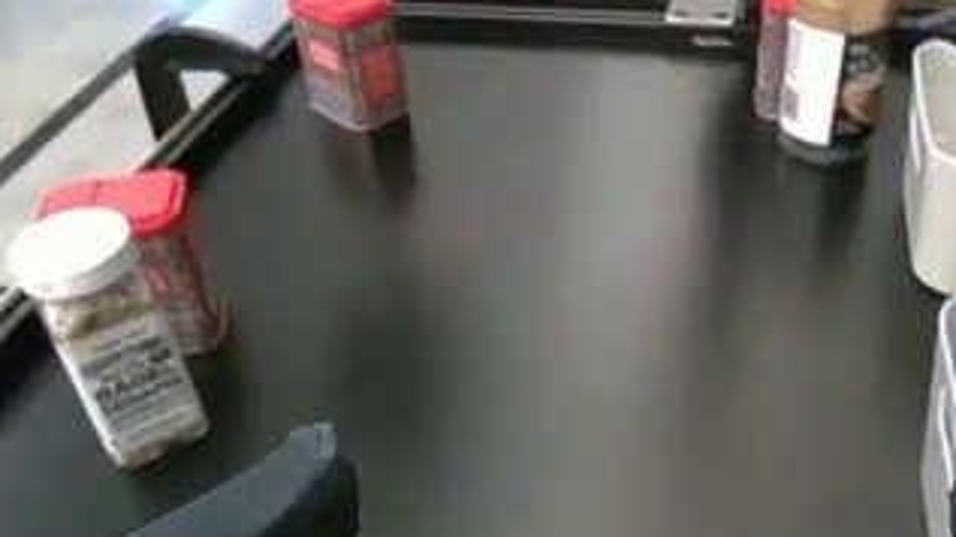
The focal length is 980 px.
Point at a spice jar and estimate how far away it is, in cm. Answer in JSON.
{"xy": [67, 254], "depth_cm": 39.2}
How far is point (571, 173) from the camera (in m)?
0.628
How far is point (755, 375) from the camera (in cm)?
48.0
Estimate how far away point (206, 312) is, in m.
0.496
